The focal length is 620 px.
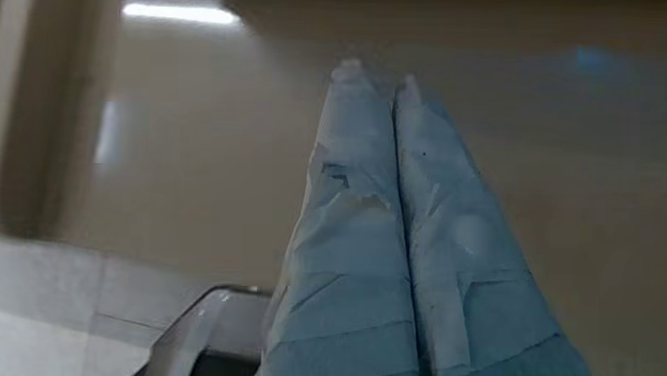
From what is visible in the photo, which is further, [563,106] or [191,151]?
[191,151]

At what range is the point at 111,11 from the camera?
26.0 centimetres

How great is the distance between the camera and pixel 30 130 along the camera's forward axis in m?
0.25

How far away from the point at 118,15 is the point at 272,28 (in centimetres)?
7.2

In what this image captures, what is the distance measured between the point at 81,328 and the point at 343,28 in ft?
4.13

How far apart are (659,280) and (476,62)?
0.09 metres

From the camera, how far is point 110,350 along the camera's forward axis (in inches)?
51.33

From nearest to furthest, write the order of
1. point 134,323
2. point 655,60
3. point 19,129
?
point 655,60, point 19,129, point 134,323

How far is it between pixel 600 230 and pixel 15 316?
4.609 ft

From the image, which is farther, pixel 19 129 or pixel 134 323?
pixel 134 323

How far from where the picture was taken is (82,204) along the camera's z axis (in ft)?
0.85

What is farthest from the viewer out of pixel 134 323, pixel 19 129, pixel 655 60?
pixel 134 323

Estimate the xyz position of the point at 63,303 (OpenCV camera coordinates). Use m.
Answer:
(-0.565, 0.240, 1.324)

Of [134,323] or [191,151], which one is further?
[134,323]

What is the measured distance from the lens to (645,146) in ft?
0.65

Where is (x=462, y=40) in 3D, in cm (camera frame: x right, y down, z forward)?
(4.5, -5.2, 21.5)

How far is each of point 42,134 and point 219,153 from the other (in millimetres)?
76

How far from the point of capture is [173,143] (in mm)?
249

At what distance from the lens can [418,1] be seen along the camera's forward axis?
220 millimetres

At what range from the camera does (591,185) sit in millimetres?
202

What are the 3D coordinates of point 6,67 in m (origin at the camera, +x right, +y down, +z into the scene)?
(-0.128, -0.047, 0.241)

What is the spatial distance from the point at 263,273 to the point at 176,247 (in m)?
0.04

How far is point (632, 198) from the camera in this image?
0.20 meters
